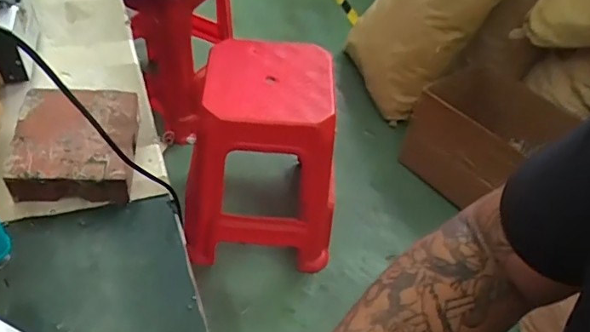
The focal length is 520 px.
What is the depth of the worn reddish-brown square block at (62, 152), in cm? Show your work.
Edges: (9, 145), (136, 145)
True size ~ 14.7 cm
Apparent size = 136 - 9 = 127 px
Distance from the camera = focal length * true size / apparent size = 520 * 14.7 / 127 = 60.2 cm
